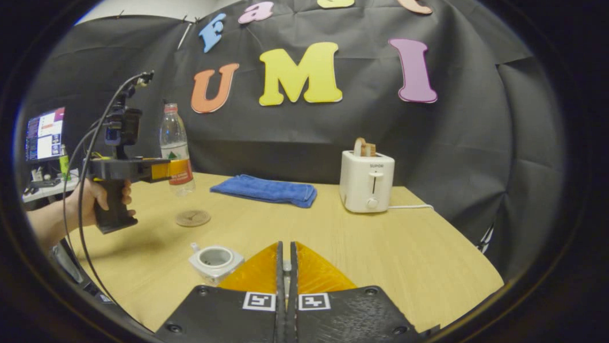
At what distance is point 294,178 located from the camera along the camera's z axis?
73.6 cm

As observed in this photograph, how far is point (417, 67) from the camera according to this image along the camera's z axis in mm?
442

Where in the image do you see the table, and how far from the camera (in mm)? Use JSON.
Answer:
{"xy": [380, 246], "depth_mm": 306}

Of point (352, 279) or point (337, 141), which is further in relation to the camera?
point (337, 141)

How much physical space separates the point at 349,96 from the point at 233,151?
54.7 cm

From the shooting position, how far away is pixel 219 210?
44.6cm

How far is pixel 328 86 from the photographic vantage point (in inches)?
23.95

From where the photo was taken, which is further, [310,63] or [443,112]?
[310,63]

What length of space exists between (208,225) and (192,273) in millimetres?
172

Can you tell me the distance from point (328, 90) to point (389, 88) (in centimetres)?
22.5

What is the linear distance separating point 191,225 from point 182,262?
0.448 ft

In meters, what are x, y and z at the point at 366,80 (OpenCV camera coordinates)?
(0.227, -0.359, 0.550)

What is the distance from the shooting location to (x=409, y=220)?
1.295ft

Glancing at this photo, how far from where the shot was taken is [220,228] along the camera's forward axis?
360 millimetres

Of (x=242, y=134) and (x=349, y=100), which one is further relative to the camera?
(x=242, y=134)

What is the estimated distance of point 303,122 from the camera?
0.671 metres

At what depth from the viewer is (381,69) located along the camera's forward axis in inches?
20.19

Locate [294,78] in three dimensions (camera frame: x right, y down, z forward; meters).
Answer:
(-0.035, -0.420, 0.645)
